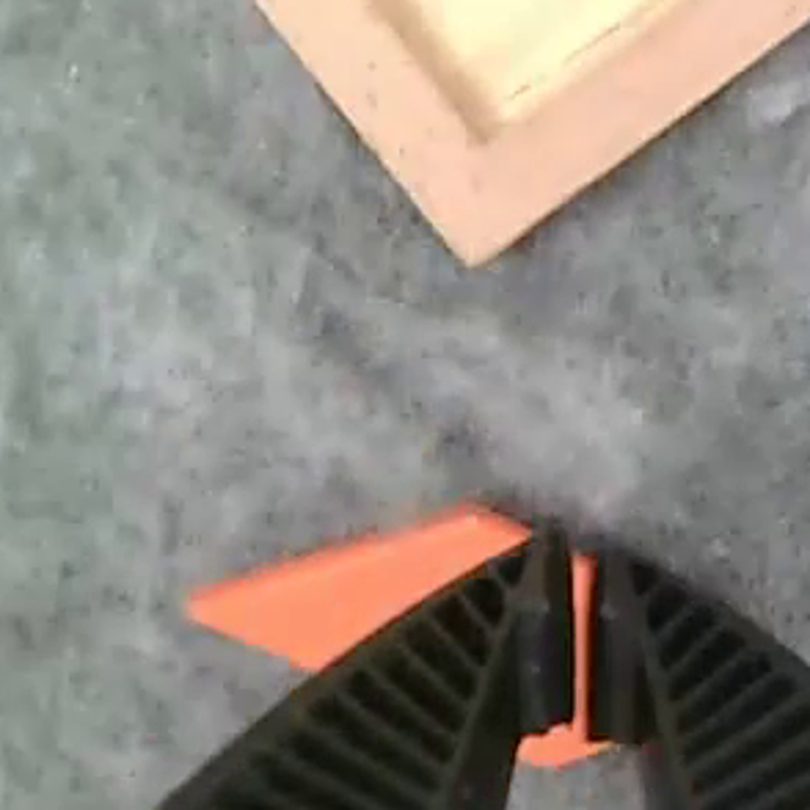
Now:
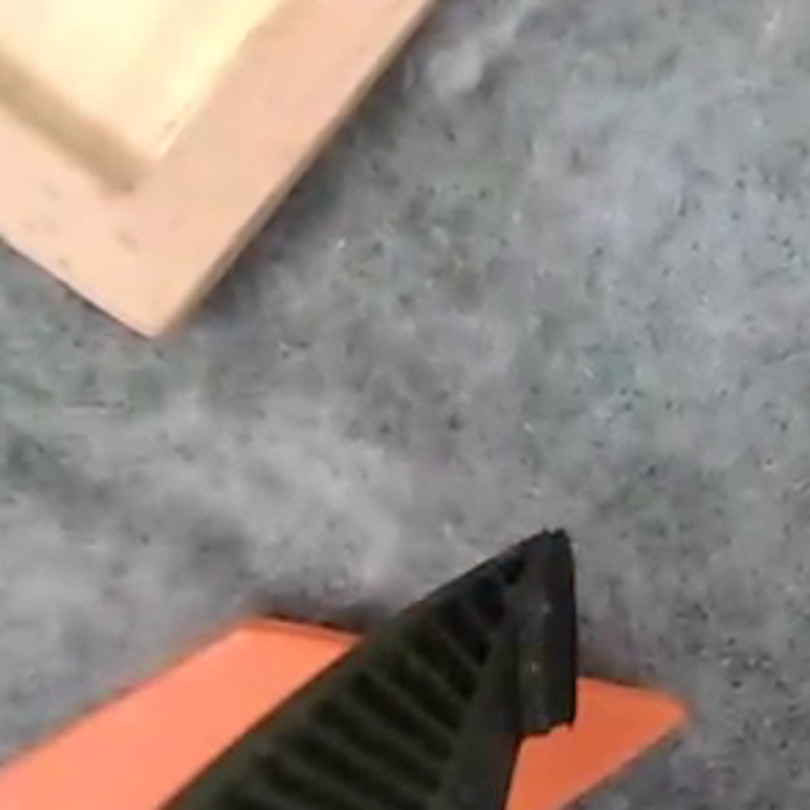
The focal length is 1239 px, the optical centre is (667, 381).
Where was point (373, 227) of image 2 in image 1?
[659, 211]
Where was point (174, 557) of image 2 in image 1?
[430, 441]
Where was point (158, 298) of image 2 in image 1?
[485, 236]
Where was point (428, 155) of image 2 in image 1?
[721, 165]
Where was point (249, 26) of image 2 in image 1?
[613, 23]
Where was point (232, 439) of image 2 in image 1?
[497, 356]
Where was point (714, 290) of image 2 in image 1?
out of view
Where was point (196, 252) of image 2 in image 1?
[531, 207]
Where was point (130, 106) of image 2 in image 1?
[500, 65]
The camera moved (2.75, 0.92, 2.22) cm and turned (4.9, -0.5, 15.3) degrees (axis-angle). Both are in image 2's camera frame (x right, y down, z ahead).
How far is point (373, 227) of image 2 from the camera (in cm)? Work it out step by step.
In image 1: (659, 211)
Lens distortion: small
With the camera's turn undone = (659, 211) rotated by (-4.9, 0.5, -15.3) degrees = (639, 323)
Shift in x = 639 - 373 = 266 px
Pixels from centre = 639 - 667 = -28 px
Depth = (focal length × move right - pixels from centre × move ahead) / shift = (1239 × 2.75 - (-28) × 2.22) / 266 = (3407.25 - (-62.16)) / 266 = 3469.41 / 266 = 13.0 cm
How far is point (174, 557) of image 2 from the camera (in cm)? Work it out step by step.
In image 1: (430, 441)
Lens distortion: small
With the camera's turn undone = (430, 441) rotated by (-4.9, 0.5, -15.3) degrees = (477, 606)
Shift in x = 477 - 174 = 303 px
Pixels from centre = 477 - 667 = -190 px
Depth = (focal length × move right - pixels from centre × move ahead) / shift = (1239 × 2.75 - (-190) × 2.22) / 303 = (3407.25 - (-421.8)) / 303 = 3829.05 / 303 = 12.6 cm
